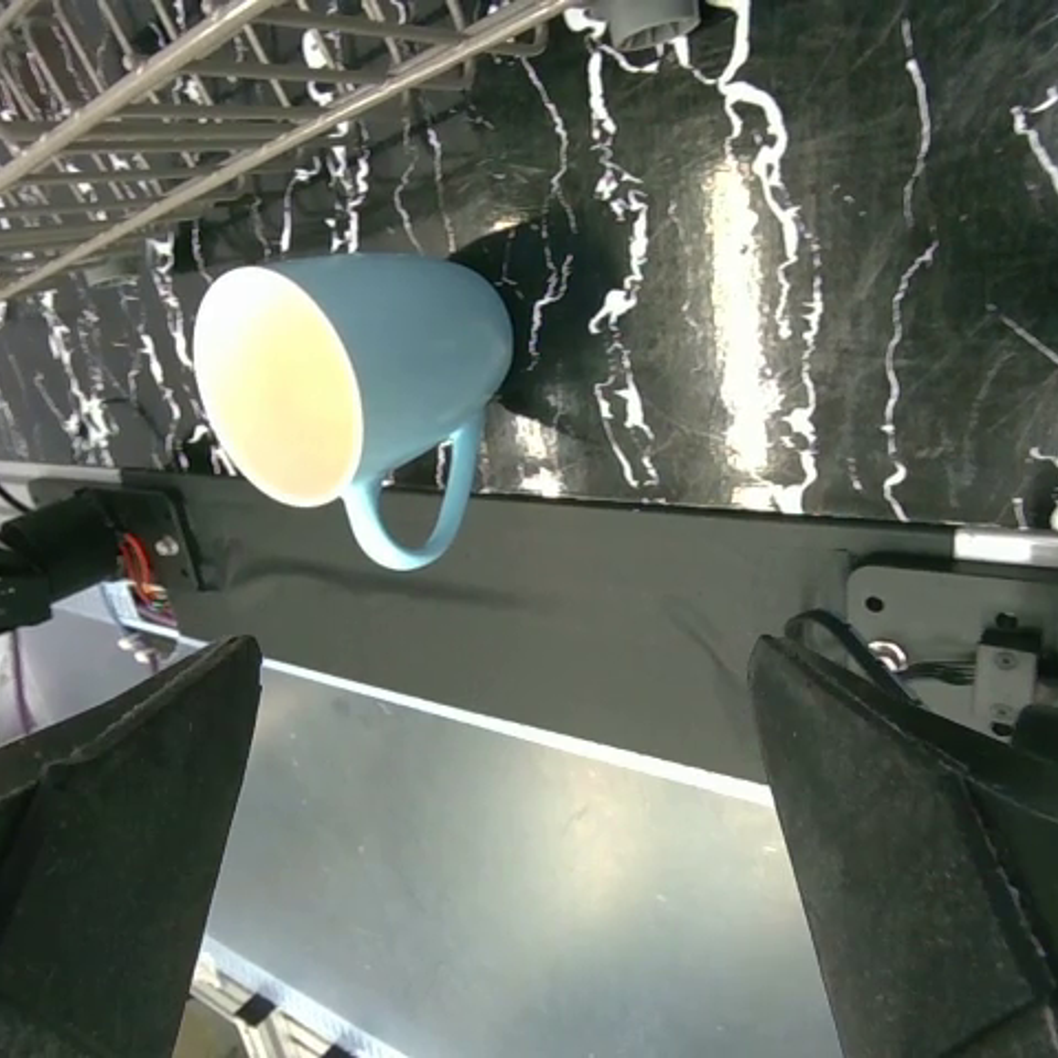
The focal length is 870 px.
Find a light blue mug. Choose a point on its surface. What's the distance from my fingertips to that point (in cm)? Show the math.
Where the fingertips would meet: at (500, 651), depth ≈ 14.9 cm
Light blue mug: at (362, 373), depth ≈ 27.3 cm
Forward = object depth − fingertip depth = 27.3 − 14.9 = 12.4 cm
Right of the fingertips ≈ -4.5 cm
Down from the fingertips ≈ -7.1 cm
Total distance = √(forward² + right² + down²) = √(12.4² + (-4.5)² + (-7.1)²) = 15.0 cm
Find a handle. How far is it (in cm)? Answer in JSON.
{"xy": [362, 497], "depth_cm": 29.9}
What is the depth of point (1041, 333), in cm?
24.6
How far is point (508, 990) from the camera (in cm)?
53.4
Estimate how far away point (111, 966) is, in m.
0.10
